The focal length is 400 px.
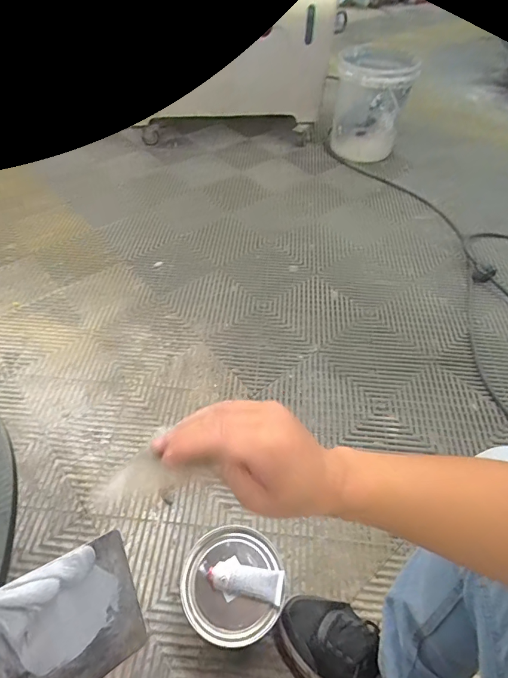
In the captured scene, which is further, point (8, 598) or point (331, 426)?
point (331, 426)

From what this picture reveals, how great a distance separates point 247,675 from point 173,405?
0.490 m

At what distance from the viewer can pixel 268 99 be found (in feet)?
4.973

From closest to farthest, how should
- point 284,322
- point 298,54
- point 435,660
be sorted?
point 435,660, point 284,322, point 298,54

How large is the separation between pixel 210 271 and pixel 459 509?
0.977 metres

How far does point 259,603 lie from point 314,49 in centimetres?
153.5

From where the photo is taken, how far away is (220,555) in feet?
2.062

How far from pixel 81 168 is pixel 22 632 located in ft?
5.241

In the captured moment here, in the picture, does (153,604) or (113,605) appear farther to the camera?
(153,604)

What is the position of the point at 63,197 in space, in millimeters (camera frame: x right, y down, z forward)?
(-657, -490, 1387)

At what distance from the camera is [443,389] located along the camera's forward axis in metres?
0.946

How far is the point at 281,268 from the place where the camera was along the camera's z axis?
46.84 inches

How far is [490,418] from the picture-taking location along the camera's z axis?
35.21 inches

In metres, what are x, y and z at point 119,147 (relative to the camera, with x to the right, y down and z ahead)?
(-0.522, -0.742, 1.563)

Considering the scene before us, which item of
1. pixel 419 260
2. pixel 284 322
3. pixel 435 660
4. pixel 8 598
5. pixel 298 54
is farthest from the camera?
pixel 298 54

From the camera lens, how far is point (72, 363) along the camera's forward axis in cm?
94.2

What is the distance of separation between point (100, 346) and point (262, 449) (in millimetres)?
830

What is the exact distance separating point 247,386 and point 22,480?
0.486 metres

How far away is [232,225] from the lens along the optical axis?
1.289m

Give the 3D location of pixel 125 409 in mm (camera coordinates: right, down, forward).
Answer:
(-283, 154, 883)

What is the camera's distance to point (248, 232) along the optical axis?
1.273 m

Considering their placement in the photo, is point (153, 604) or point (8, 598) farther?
point (153, 604)

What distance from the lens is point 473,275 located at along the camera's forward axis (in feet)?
3.810
